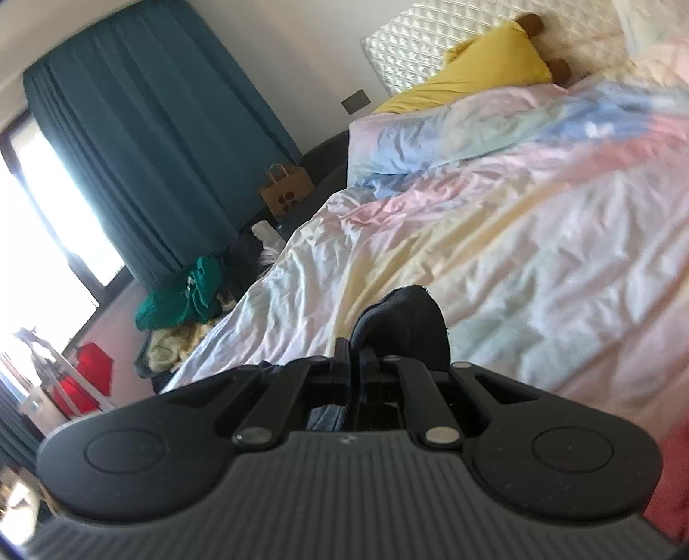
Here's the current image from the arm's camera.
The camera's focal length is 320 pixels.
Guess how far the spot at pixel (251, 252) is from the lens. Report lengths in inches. 58.8 inches.
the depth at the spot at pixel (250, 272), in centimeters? 142.9 centimeters.
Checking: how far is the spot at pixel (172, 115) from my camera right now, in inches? 64.6 inches.
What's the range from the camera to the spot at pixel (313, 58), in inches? 58.7 inches.
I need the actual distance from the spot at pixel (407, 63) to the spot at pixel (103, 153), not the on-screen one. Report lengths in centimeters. 172.9 centimeters.
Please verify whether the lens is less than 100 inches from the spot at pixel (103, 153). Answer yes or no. Yes.
